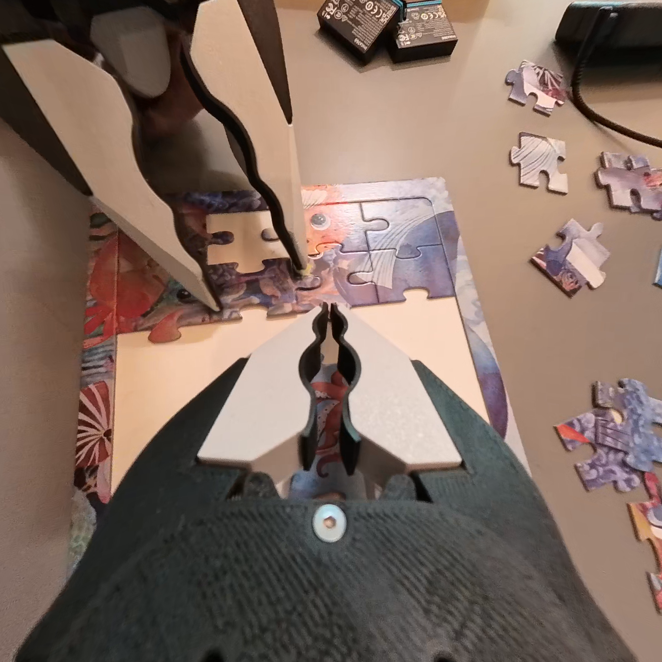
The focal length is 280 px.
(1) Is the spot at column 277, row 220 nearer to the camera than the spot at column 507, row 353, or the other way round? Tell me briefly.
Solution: That's the spot at column 277, row 220.
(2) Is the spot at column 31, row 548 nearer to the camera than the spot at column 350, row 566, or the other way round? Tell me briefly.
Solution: That's the spot at column 350, row 566.
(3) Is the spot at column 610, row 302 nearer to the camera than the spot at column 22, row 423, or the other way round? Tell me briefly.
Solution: That's the spot at column 22, row 423.
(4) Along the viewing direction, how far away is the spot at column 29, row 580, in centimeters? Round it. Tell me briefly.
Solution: That's 12cm.
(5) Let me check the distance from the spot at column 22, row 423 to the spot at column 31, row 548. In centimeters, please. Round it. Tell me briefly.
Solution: Close to 5cm.
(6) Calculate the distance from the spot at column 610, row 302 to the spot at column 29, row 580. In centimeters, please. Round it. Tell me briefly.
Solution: Roughly 33cm in a straight line.
